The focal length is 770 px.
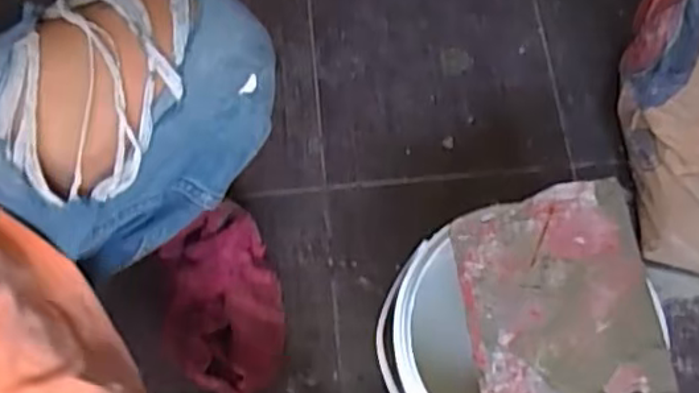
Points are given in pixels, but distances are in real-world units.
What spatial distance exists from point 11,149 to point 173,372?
324 mm

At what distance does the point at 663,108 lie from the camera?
61.9cm

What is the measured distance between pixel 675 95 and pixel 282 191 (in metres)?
0.373

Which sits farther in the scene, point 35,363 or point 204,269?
point 204,269

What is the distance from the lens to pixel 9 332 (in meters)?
0.377

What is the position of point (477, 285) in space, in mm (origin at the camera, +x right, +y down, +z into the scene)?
(89, 61, 540)

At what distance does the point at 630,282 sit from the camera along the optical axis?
1.782 feet

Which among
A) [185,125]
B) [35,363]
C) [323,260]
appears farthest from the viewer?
[323,260]

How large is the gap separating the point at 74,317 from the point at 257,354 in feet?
0.829

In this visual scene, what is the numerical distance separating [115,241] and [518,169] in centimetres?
41.9

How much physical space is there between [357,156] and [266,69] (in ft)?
0.994

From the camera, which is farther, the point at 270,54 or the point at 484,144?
the point at 484,144

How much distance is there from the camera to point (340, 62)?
0.810m

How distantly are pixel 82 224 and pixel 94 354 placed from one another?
0.073m

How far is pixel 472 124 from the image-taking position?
78.7 cm

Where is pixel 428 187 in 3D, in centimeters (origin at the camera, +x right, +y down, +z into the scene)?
(8.0, -1.0, 77.9)

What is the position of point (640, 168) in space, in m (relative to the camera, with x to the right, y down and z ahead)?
(0.268, -0.027, 0.706)

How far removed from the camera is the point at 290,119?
2.572 ft

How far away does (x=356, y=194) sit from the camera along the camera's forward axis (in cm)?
77.5

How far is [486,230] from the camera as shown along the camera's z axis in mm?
556

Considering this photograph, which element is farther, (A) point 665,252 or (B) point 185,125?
(A) point 665,252

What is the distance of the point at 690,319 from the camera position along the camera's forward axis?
0.725 metres

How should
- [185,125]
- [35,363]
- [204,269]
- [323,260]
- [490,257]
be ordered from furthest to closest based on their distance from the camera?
[323,260]
[204,269]
[490,257]
[185,125]
[35,363]
